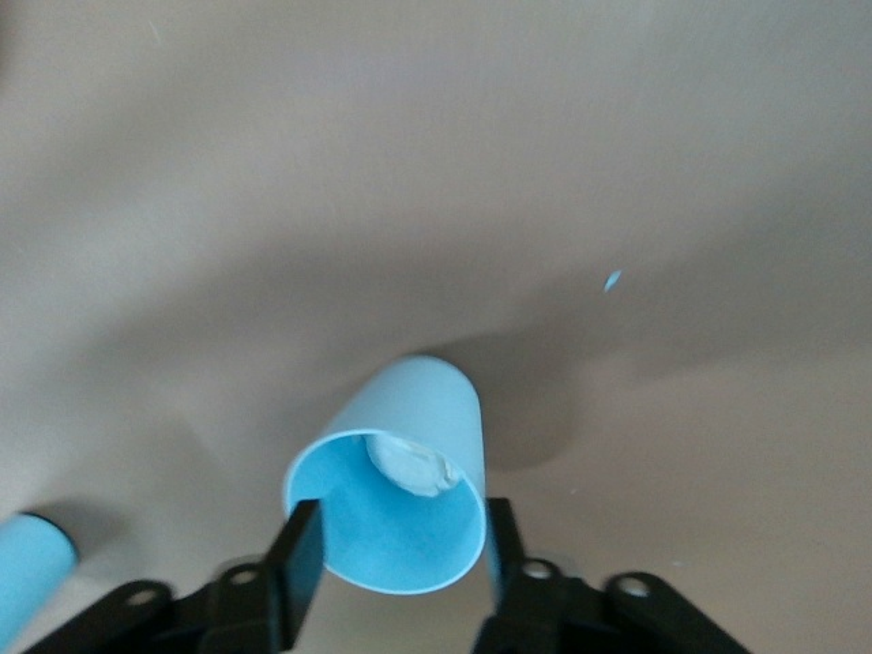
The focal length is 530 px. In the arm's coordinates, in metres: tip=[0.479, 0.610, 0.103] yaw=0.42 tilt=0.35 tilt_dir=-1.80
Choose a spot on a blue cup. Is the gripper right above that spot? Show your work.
Blue cup: pixel (428, 523)
Going straight down, the gripper lands at: (456, 383)
Error right in the picture ≈ 0.000 m
Error up in the picture ≈ -0.029 m
Picture right, in the arm's axes = (cos(yaw), sin(yaw)) = (cos(0.42), sin(0.42)) = (0.913, 0.408)
Picture up, in the arm's axes = (-sin(yaw), cos(yaw)) = (-0.408, 0.913)
Move = error right × picture right + error up × picture up = 0.000 × (0.913, 0.408) + (-0.029) × (-0.408, 0.913) = (0.012, -0.026) m
New position = tip + move = (0.479, 0.610) + (0.012, -0.026) = (0.491, 0.584) m
Distance to move = √(0.012² + (-0.026)²) = 0.029 m
Lined up (within 0.02 m)? 0.029 ≥ 0.02, so no
